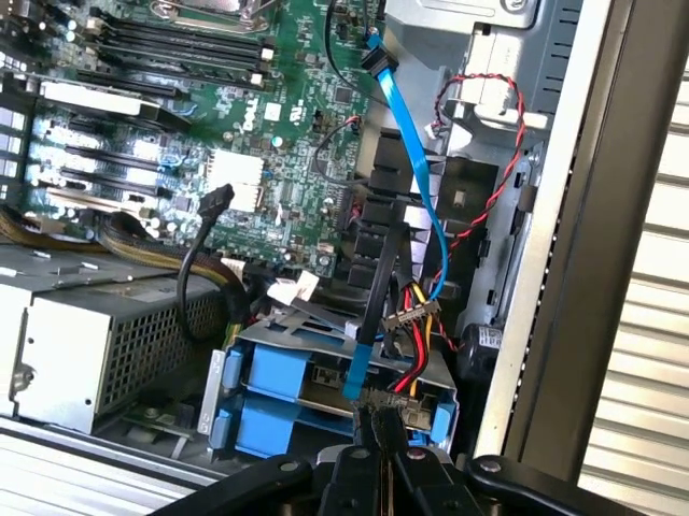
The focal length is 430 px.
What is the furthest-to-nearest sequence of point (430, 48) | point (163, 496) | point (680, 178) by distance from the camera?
point (680, 178) → point (430, 48) → point (163, 496)

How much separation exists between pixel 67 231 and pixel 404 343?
30.4 centimetres

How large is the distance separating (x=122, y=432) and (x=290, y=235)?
181 millimetres

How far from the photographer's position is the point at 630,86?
0.560 feet

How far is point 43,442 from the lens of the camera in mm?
209

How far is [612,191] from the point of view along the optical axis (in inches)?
6.80

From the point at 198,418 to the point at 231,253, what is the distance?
148 millimetres

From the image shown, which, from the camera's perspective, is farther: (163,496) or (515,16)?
(515,16)

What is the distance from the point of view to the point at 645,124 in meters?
0.171

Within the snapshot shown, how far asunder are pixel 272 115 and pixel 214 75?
0.057 meters

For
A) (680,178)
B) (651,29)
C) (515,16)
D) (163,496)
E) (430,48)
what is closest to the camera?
(651,29)

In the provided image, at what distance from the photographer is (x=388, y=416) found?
0.416 feet

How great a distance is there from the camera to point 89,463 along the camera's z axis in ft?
0.674

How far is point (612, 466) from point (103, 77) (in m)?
0.526

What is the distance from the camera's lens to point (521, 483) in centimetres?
8.8

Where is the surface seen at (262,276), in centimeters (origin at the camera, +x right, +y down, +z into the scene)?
(-5.6, 1.0, 29.2)

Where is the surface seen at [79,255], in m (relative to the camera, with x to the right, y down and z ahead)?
(-0.209, -0.006, 0.331)

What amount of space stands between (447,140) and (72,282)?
0.233m

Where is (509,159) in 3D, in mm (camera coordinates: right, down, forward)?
(96, -60, 243)

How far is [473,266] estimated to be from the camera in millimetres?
244

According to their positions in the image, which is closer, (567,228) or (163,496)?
(567,228)

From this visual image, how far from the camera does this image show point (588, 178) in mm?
174

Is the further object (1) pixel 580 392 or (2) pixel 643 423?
(2) pixel 643 423
